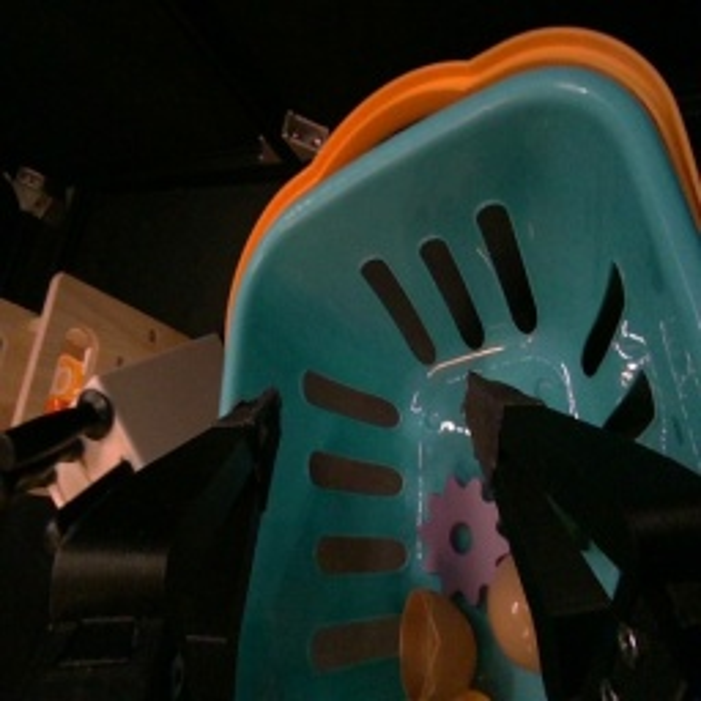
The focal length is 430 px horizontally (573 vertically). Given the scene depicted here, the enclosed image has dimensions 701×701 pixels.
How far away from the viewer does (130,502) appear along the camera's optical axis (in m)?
0.081

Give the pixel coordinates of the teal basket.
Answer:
(464,220)

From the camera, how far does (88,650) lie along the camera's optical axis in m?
0.068

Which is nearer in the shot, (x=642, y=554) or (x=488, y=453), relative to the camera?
(x=642, y=554)

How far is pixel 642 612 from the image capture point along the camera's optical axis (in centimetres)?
7.0

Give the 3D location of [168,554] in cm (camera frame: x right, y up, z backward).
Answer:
(-3.0, -2.5, -7.0)

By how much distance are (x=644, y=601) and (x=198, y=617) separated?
92 millimetres

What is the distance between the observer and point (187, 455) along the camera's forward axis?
0.322ft

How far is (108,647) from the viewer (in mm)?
68

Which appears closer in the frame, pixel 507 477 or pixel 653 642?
pixel 653 642

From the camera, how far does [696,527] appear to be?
0.071m

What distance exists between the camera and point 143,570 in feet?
0.230

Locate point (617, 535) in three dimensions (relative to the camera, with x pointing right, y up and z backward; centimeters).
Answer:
(4.6, -2.4, -7.4)

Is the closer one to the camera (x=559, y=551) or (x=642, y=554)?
(x=642, y=554)

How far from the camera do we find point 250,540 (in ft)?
0.375

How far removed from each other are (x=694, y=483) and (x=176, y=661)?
0.094 meters
